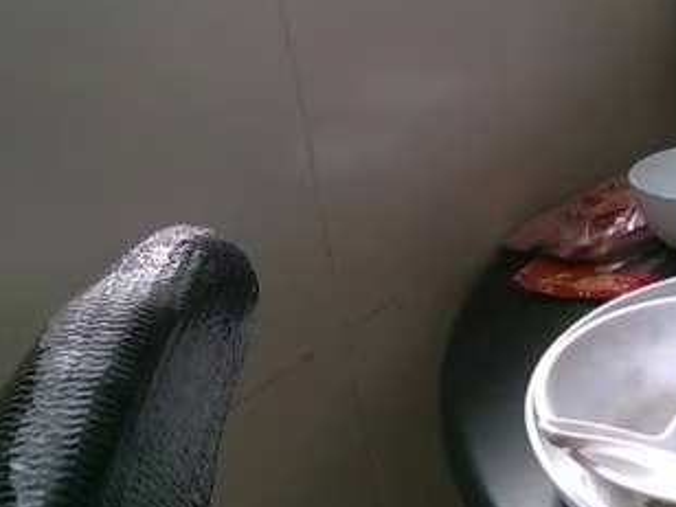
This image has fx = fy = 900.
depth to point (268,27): 42.5cm
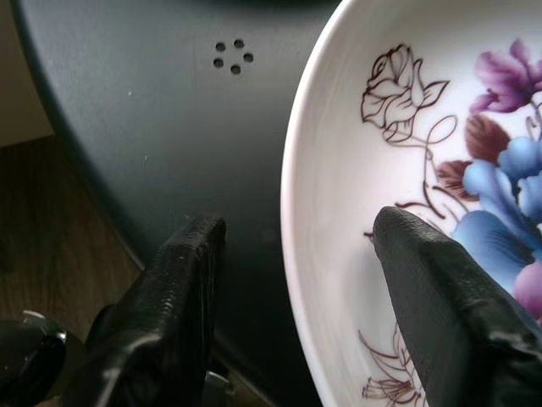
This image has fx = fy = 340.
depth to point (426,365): 7.7cm
